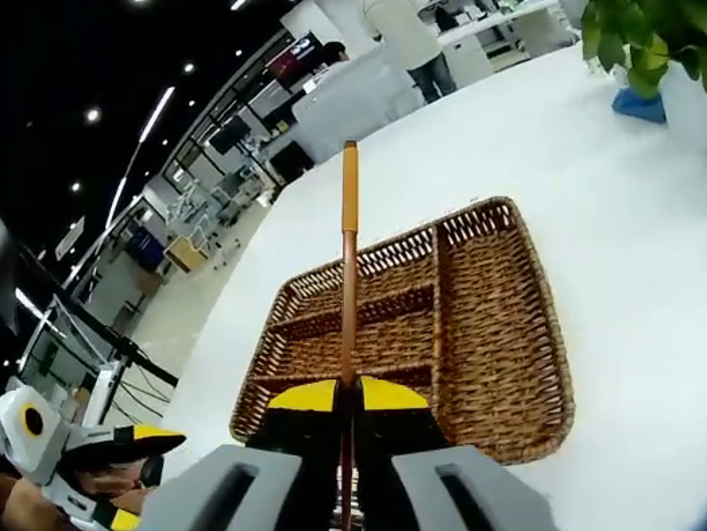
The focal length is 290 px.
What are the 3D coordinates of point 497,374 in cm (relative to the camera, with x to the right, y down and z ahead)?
(12.2, 9.3, 20.7)

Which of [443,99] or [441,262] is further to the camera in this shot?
[443,99]

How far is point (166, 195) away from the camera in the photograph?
4.86 metres

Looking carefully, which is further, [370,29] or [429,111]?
[370,29]

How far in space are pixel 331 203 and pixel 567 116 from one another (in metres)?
0.57

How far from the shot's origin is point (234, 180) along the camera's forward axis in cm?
479.1

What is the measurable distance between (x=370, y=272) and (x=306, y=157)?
12.809 ft

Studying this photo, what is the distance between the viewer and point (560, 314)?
8.05 inches

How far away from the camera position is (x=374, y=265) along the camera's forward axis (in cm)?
38.3

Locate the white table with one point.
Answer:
(655,274)

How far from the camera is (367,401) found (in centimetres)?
9.0

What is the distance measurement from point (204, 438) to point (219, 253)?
4281 millimetres

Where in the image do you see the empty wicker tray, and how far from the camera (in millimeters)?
(505, 342), 221 millimeters

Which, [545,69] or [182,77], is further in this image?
[182,77]

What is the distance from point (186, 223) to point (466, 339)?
15.014 ft

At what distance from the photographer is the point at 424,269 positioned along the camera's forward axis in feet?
1.12

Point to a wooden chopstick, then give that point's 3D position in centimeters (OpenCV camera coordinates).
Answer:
(348, 274), at (-0.2, 0.5, 13.9)

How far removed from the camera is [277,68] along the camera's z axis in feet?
7.40

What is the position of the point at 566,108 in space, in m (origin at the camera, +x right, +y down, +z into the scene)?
(0.399, -0.283, 0.358)

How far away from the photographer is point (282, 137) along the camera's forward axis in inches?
150.29
